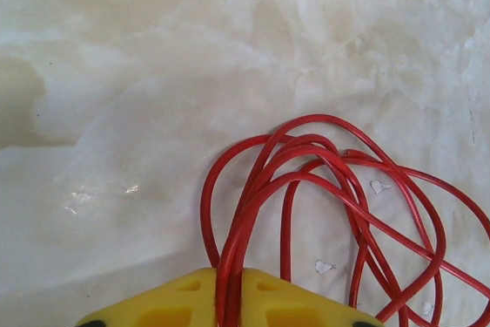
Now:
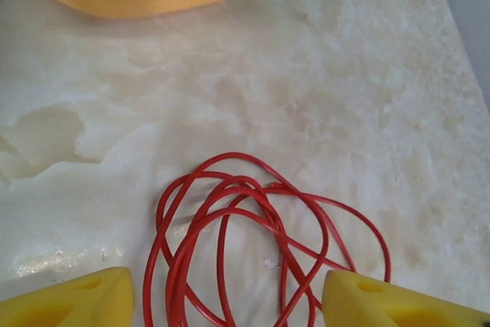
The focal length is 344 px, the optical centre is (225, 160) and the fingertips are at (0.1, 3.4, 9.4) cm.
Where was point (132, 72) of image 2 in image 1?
out of view
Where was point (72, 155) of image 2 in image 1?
[27, 135]
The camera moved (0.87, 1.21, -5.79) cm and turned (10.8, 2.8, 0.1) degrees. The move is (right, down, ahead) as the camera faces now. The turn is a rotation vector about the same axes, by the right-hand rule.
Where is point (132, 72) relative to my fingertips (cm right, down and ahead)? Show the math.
Match in image 1: out of view, so can't triangulate
Estimated depth: about 16.8 cm
Right of the camera = (x - centre x) * depth / focal length = (132 - 225) * 16.8 / 344 = -4.5 cm
Down from the camera = (y - centre y) * depth / focal length = (72 - 160) * 16.8 / 344 = -4.3 cm
From the fingertips = (right, down, depth) - fingertips = (-4.5, -4.3, 16.8) - (0.1, 3.4, 9.4) = (-4.6, -7.7, 7.4) cm
Between the fingers? no
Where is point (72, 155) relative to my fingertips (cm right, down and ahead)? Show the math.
Match in image 1: (27, 135)
Lens distortion: small
Without the rotation = (27, 135) rotated by (-10.8, -2.8, -0.1) degrees = (3, 201)
Shift in x = 3 - 72 = -69 px
Pixels from centre = 3 - 225 = -222 px
Depth = (focal length * move right - pixels from centre * move ahead) / shift = (344 * 0.87 - (-222) * (-5.79)) / (-69) = (299.28 - 1285.38) / (-69) = -986.1 / (-69) = 14.3 cm
Right of the camera = (x - centre x) * depth / focal length = (72 - 225) * 14.3 / 344 = -6.4 cm
Down from the camera = (y - centre y) * depth / focal length = (155 - 160) * 14.3 / 344 = -0.2 cm
From the fingertips = (right, down, depth) - fingertips = (-6.4, -0.2, 14.3) - (0.1, 3.4, 9.4) = (-6.5, -3.6, 4.9) cm
Between the fingers? no
